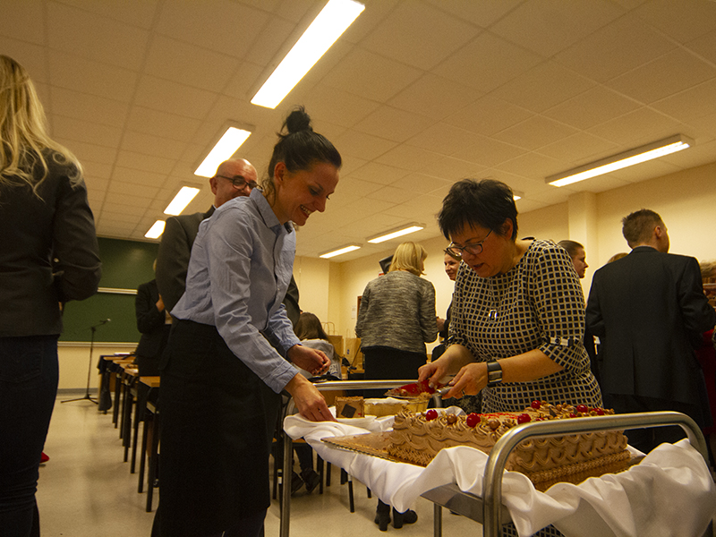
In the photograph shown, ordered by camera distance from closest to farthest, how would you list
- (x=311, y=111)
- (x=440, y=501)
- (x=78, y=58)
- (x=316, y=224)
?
(x=440, y=501) → (x=78, y=58) → (x=311, y=111) → (x=316, y=224)

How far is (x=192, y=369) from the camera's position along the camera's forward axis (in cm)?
126

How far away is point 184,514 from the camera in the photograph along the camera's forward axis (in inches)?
47.4

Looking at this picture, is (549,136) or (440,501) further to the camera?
(549,136)

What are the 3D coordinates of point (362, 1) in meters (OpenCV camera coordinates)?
(0.03, -1.60, 3.01)

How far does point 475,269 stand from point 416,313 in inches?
70.6

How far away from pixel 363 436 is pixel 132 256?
1030 centimetres

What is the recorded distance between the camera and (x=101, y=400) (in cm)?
709

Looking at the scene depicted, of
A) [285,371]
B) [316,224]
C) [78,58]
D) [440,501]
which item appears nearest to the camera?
[440,501]

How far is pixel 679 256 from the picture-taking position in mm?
2557

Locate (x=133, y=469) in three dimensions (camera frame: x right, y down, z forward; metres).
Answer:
(-1.62, 1.45, 3.69)

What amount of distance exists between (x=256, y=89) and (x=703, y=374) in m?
3.70

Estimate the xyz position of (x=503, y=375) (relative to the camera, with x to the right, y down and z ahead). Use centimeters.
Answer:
(36, 26, 123)

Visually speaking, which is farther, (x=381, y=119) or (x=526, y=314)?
(x=381, y=119)

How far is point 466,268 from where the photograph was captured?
5.38 feet

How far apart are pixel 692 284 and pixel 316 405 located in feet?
7.16

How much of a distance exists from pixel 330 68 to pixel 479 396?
282cm

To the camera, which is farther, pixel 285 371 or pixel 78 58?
pixel 78 58

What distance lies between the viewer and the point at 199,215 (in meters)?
2.29

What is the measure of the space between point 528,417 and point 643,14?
3216mm

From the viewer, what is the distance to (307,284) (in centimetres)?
1207

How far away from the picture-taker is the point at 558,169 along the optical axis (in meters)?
5.86

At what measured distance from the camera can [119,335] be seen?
390 inches
